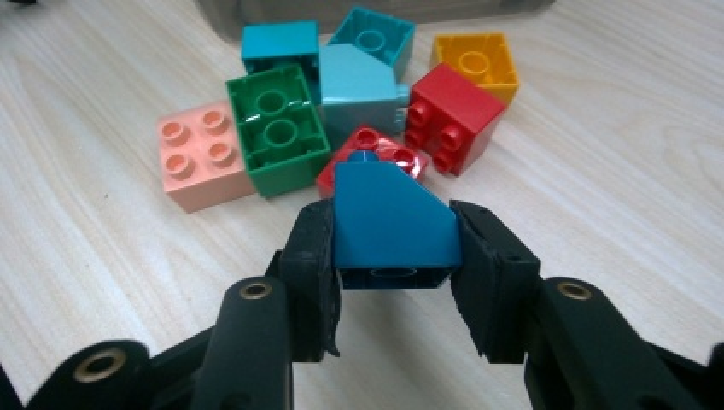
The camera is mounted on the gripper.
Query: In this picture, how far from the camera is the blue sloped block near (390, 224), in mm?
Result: 83
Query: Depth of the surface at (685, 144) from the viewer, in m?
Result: 0.167
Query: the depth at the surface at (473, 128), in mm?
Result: 133
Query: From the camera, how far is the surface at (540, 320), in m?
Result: 0.066
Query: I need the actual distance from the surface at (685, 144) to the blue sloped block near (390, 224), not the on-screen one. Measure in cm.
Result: 16.7
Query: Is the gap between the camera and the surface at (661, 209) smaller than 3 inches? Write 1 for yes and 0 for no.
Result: 0
